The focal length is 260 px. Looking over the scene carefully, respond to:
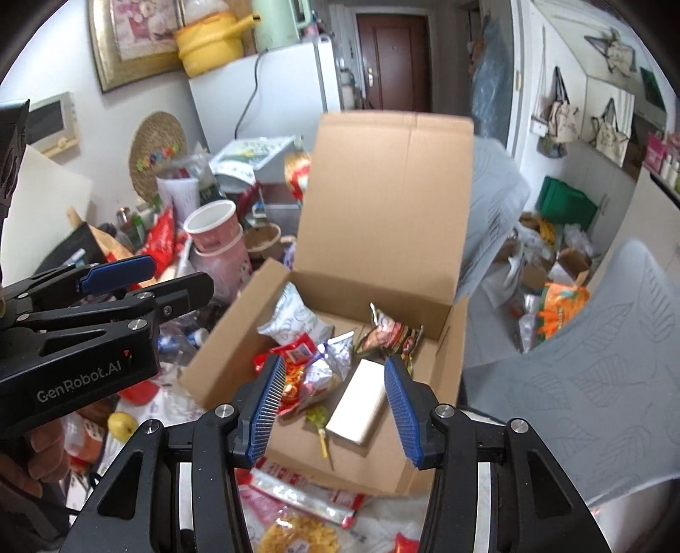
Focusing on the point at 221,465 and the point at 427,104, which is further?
the point at 427,104

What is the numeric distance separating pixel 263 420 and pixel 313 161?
1.170 ft

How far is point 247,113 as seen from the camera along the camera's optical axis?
69.4 cm

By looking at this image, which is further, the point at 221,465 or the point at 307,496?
the point at 307,496

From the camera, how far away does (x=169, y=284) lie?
4.02 inches

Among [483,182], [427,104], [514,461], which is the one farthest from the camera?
[427,104]

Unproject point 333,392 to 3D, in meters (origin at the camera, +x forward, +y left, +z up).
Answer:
(0.307, 0.001, -0.126)

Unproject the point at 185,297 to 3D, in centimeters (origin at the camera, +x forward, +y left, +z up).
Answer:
(10.5, 6.8, -0.3)

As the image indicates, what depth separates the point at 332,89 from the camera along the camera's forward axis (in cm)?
64.2

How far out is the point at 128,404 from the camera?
1.069ft

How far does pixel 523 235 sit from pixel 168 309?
73.71 inches

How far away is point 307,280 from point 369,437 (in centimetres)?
23.2

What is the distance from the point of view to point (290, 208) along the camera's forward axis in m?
0.480

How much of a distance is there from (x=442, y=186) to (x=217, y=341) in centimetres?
33.2

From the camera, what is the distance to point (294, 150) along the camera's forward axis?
554 millimetres

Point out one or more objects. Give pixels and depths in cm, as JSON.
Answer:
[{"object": "plain white carton", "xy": [361, 402], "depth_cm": 28.1}, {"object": "open brown cardboard box", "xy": [374, 213], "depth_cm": 32.6}, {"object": "silver wrapper", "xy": [330, 368], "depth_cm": 28.9}, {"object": "white patterned pouch", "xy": [293, 321], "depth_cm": 33.9}]

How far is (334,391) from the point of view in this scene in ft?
1.011

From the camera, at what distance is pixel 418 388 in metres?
0.091
